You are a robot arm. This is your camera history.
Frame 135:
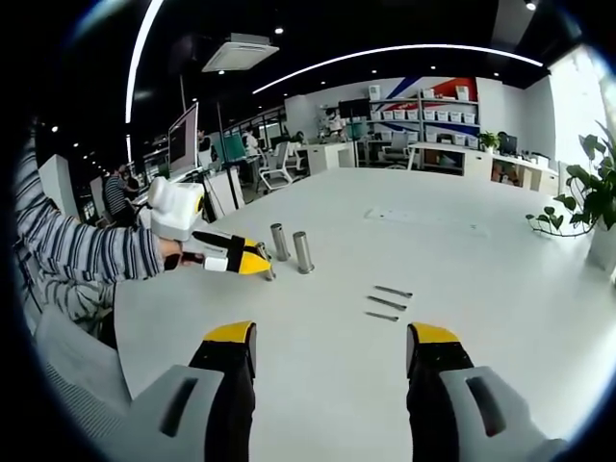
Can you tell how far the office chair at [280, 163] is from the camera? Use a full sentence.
Seen from the camera, the office chair at [280, 163] lies at a depth of 245.6 cm.
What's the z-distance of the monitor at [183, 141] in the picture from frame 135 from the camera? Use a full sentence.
The range from the camera to the monitor at [183, 141] in the picture from frame 135 is 58.7 cm.
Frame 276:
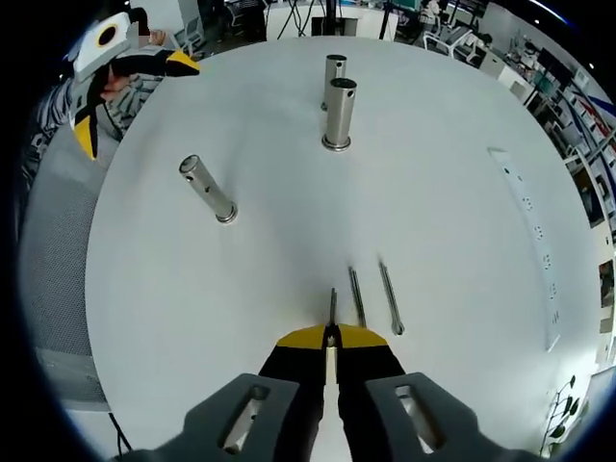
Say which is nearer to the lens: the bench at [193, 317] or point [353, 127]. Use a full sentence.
When the bench at [193, 317] and point [353, 127] are compared by distance to the camera, the closer is the bench at [193, 317].
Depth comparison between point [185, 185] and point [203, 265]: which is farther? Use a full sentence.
When point [185, 185] and point [203, 265] are compared by camera distance, the farther is point [185, 185].
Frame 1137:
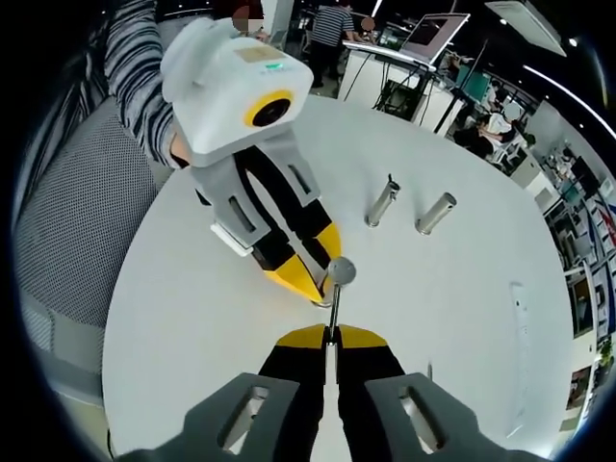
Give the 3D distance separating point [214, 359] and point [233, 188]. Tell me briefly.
distance from point [214, 359] to point [233, 188] is roughly 14.2 cm
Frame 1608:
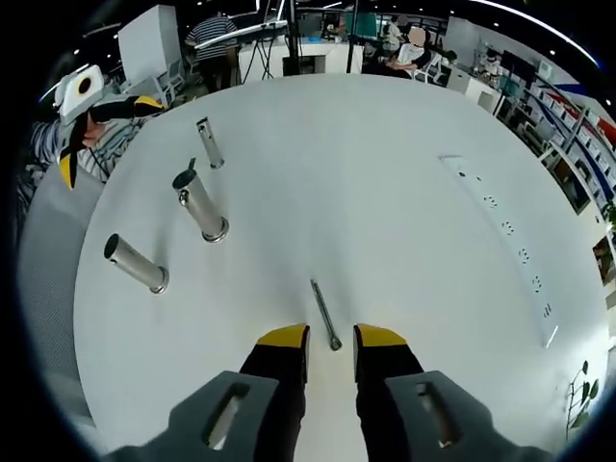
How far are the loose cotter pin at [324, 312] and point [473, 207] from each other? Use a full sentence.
The actual distance between the loose cotter pin at [324, 312] and point [473, 207] is close to 21.4 cm.
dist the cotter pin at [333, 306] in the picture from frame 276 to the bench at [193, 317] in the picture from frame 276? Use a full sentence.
The distance separating the cotter pin at [333, 306] in the picture from frame 276 and the bench at [193, 317] in the picture from frame 276 is roughly 10.3 cm.
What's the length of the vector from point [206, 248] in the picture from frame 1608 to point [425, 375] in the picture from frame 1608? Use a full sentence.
The actual distance between point [206, 248] in the picture from frame 1608 and point [425, 375] in the picture from frame 1608 is close to 18.2 cm.
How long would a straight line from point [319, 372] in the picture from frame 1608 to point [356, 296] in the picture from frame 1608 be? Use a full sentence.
As the crow flies, point [319, 372] in the picture from frame 1608 to point [356, 296] in the picture from frame 1608 is 6.2 cm.
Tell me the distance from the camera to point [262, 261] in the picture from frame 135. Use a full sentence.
Looking through the camera, point [262, 261] in the picture from frame 135 is about 27.9 cm away.
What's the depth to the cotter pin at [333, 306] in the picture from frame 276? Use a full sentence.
From where the picture was taken, the cotter pin at [333, 306] in the picture from frame 276 is about 12.7 cm away.
